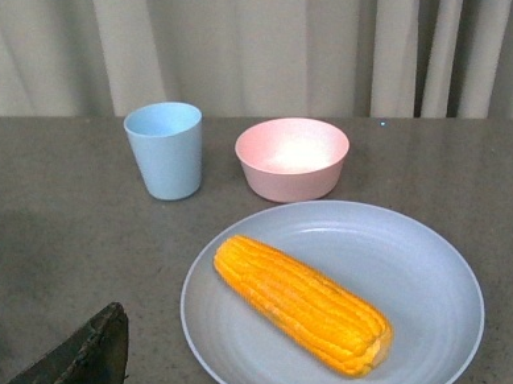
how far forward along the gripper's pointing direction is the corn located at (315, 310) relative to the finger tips 0.198 m
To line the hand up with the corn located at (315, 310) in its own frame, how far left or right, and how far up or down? right by 0.002 m, then down by 0.179 m
